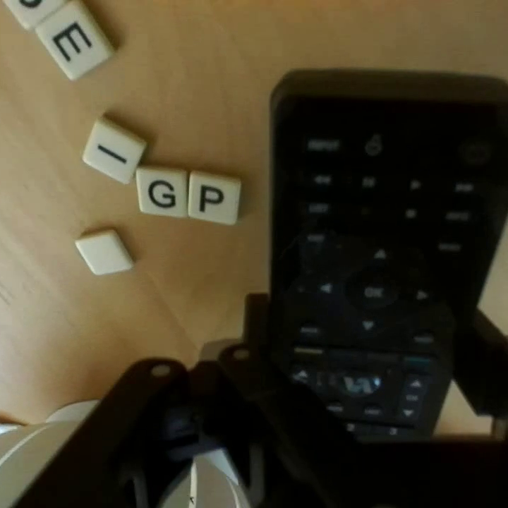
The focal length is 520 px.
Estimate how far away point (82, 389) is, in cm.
27.9
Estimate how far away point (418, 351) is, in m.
0.149
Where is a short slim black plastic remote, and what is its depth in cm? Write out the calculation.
Position in the image: (387, 255)
Opposite edges: (271, 253), (491, 258)
Size in the image = sqrt((491 - 271)**2 + (258 - 253)**2) = 220 px
Physical size ~ 5.7 cm
Depth = focal length * physical size / size in the image = 520 * 5.7 / 220 = 13.5 cm
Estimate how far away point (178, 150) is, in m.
0.183
